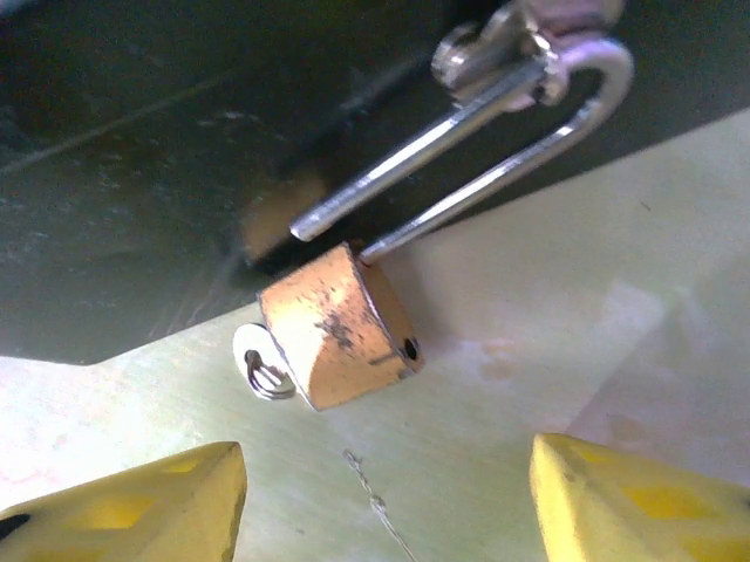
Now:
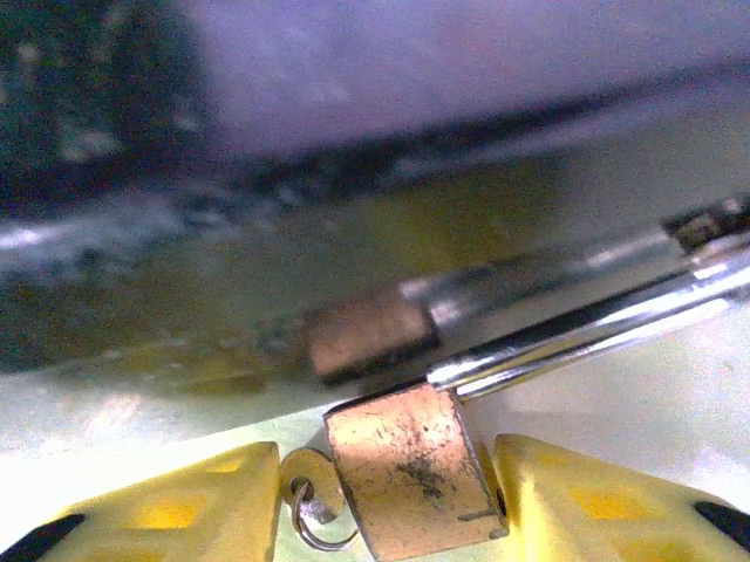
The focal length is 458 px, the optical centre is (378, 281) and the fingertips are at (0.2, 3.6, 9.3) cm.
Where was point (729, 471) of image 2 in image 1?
[639, 301]
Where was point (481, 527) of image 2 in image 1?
[389, 369]
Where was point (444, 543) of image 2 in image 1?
[363, 387]
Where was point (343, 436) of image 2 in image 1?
[273, 306]
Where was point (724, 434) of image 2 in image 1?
[637, 270]
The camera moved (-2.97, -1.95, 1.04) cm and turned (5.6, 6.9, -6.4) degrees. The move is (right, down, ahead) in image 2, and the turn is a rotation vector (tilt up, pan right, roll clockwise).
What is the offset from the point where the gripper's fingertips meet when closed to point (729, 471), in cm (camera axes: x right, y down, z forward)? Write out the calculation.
In image 1: (639, 301)
Lens distortion: small
Corrected for the turn = (639, 301) rotated by (-5.6, -6.9, 6.4) degrees = (567, 368)
Disparity in x = 567 - 729 = -162 px
Pixels from centre = 567 - 378 = 189 px
Depth = (focal length × move right - pixels from centre × move ahead) / disparity = (458 × (-2.97) - 189 × 1.04) / (-162) = (-1360.26 - 196.56) / (-162) = -1556.82 / (-162) = 9.6 cm
Right of the camera = (x - centre x) × depth / focal length = (729 - 378) × 9.6 / 458 = 7.4 cm
Down from the camera = (y - centre y) × depth / focal length = (471 - 281) × 9.6 / 458 = 4.0 cm
From the fingertips = (right, down, depth) - fingertips = (7.4, 4.0, 9.6) - (0.2, 3.6, 9.3) = (7.2, 0.4, 0.3) cm
Would the fingertips close on that exact spot? no
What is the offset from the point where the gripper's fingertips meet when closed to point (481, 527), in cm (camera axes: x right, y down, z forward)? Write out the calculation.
In image 1: (389, 369)
Lens distortion: small
Corrected for the turn = (389, 369) rotated by (-5.6, -6.9, 6.4) degrees = (321, 415)
Disparity in x = 321 - 481 = -160 px
Pixels from centre = 321 - 378 = -57 px
Depth = (focal length × move right - pixels from centre × move ahead) / disparity = (458 × (-2.97) - (-57) × 1.04) / (-160) = (-1360.26 - (-59.28)) / (-160) = -1300.98 / (-160) = 8.1 cm
Right of the camera = (x - centre x) × depth / focal length = (481 - 378) × 8.1 / 458 = 1.8 cm
Down from the camera = (y - centre y) × depth / focal length = (527 - 281) × 8.1 / 458 = 4.4 cm
From the fingertips = (right, down, depth) - fingertips = (1.8, 4.4, 8.1) - (0.2, 3.6, 9.3) = (1.6, 0.8, -1.2) cm
Would the fingertips close on that exact spot? yes
